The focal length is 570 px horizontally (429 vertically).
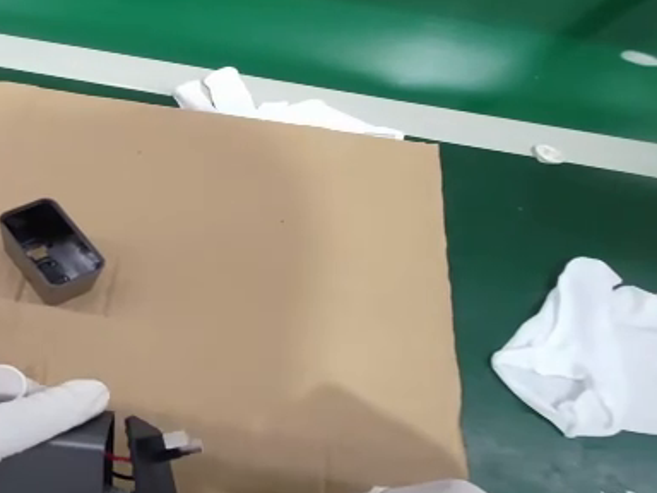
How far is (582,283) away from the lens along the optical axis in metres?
0.440

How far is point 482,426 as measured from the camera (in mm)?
371

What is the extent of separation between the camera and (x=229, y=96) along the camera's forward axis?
394 millimetres

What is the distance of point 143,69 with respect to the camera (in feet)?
1.228

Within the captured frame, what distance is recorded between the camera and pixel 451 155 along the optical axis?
451 millimetres

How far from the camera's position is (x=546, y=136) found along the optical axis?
50.7cm

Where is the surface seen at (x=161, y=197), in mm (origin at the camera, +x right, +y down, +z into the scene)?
(-93, -38, 336)

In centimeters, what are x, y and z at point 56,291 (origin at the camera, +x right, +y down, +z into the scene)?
(-13.5, 3.4, 27.8)

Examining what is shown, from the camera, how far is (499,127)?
489 millimetres

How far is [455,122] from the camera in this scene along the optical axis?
470mm

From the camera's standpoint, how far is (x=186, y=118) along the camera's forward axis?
0.375m

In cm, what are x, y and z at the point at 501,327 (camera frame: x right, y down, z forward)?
(8.6, 6.0, 40.4)
